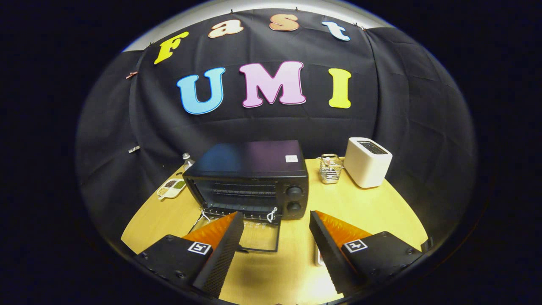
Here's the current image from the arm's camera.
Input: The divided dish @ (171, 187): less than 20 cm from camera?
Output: no
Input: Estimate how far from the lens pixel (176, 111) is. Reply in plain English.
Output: I'd say 68.0 cm.
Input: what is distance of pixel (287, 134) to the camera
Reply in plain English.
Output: Pixel (287, 134) sits about 82.9 cm away.
